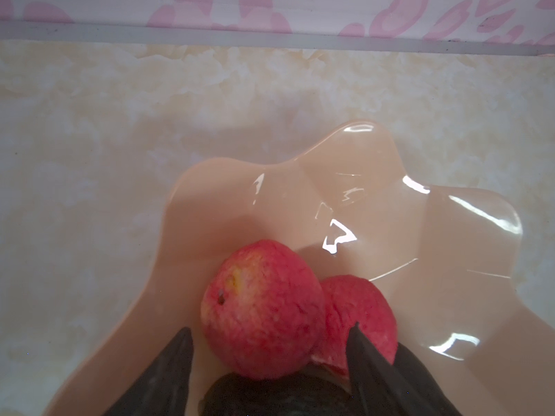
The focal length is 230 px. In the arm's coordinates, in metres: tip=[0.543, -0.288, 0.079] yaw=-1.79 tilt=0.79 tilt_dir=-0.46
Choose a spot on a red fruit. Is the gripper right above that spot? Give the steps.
Red fruit: at (261, 305)
Where the gripper would land: (266, 342)
Gap right in the picture ≈ -0.002 m
Gap up in the picture ≈ 0.014 m
Picture right, in the arm's axes = (cos(yaw), sin(yaw)) = (cos(-1.79), sin(-1.79)) = (-0.217, -0.976)
Picture up, in the arm's axes = (-sin(yaw), cos(yaw)) = (0.976, -0.217)
Move = gap right × picture right + gap up × picture up = -0.002 × (-0.217, -0.976) + 0.014 × (0.976, -0.217) = (0.014, -0.001) m
New position = tip + move = (0.543, -0.288) + (0.014, -0.001) = (0.557, -0.289) m
Length of the move = √(0.014² + (-0.001)²) = 0.014 m
Lined up (within 0.02 m)? 0.014 < 0.02, so yes
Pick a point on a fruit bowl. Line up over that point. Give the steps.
Fruit bowl: at (430, 241)
Where the gripper would land: (266, 342)
Gap right in the picture ≈ 0.118 m
Gap up in the picture ≈ 0.046 m
Picture right, in the arm's axes = (cos(yaw), sin(yaw)) = (cos(-1.79), sin(-1.79)) = (-0.217, -0.976)
Picture up, in the arm's axes = (-sin(yaw), cos(yaw)) = (0.976, -0.217)
Move = gap right × picture right + gap up × picture up = 0.118 × (-0.217, -0.976) + 0.046 × (0.976, -0.217) = (0.019, -0.125) m
New position = tip + move = (0.543, -0.288) + (0.019, -0.125) = (0.562, -0.413) m
Length of the move = √(0.019² + (-0.125)²) = 0.126 m
Lined up to begin with (within 0.02 m)? 0.126 ≥ 0.02, so no
